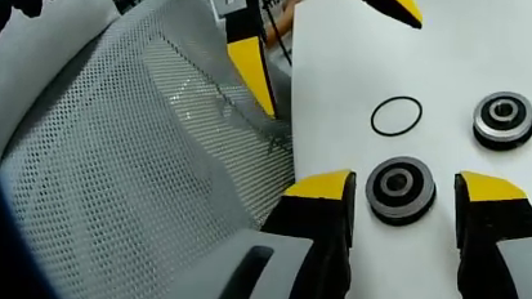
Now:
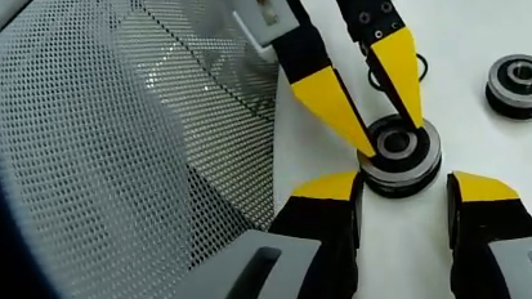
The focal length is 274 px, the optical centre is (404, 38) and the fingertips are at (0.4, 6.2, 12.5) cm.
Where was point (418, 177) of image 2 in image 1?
[416, 209]
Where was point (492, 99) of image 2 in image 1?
[478, 136]
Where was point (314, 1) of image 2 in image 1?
[313, 44]
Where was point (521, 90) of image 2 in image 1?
[502, 127]
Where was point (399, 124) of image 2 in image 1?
[399, 166]
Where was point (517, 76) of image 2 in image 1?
[498, 114]
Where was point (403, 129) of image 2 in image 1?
[402, 170]
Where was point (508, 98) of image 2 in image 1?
[491, 135]
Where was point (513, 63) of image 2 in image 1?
[494, 102]
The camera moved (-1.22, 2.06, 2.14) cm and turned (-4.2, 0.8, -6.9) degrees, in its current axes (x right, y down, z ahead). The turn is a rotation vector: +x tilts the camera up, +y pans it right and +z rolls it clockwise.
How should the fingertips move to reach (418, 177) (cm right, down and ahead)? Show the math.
Match in image 1: (416, 209)
Lens distortion: too large to triangulate
Depth by eye: about 11.3 cm
Right of the camera: about 0.7 cm
Down from the camera: about 6.3 cm
Offset = (right, down, depth) - fingertips = (0.7, 6.3, 11.3) - (0.4, 6.2, 12.5) = (0.3, 0.1, -1.2) cm
Would the fingertips close on that exact spot? yes
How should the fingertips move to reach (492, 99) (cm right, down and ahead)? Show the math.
Match in image 1: (478, 136)
Lens distortion: small
Without the rotation = (478, 136) rotated by (4.2, -0.8, 6.9) degrees = (461, 121)
Shift in x = 461 - 492 = -31 px
Pixels from centre = 461 - 404 = 57 px
Depth = (focal length * move right - pixels from centre * move ahead) / shift = (274 * (-1.22) - 57 * 2.14) / (-31) = (-334.28 - 121.98) / (-31) = -456.26 / (-31) = 14.7 cm
Right of the camera: about 5.0 cm
Down from the camera: about 3.5 cm
Offset = (right, down, depth) - fingertips = (5.0, 3.5, 14.7) - (0.4, 6.2, 12.5) = (4.6, -2.7, 2.2) cm
Would the fingertips close on that exact spot? no
